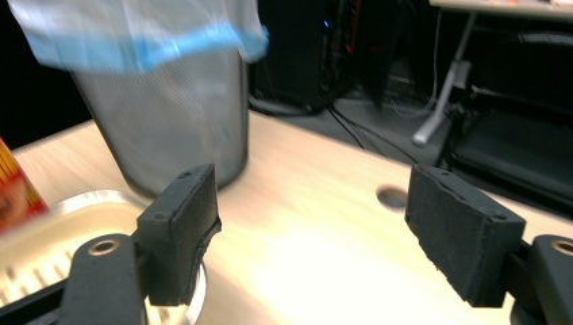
[INFO] the bin at [168, 115] camera distance: 0.320 m.
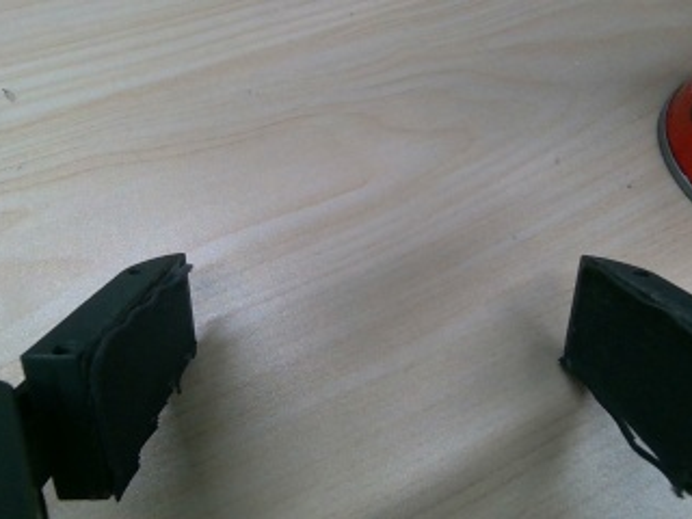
[INFO] point [543, 496] camera distance: 0.089 m.
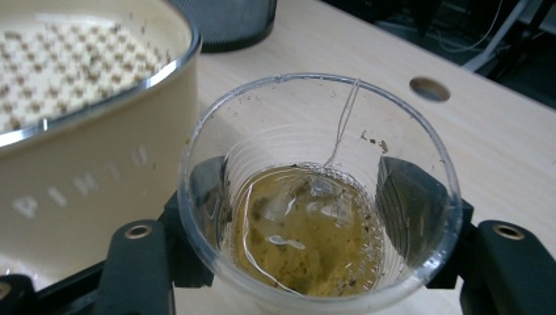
[INFO] the strainer pot at [79, 190] camera distance: 0.116 m.
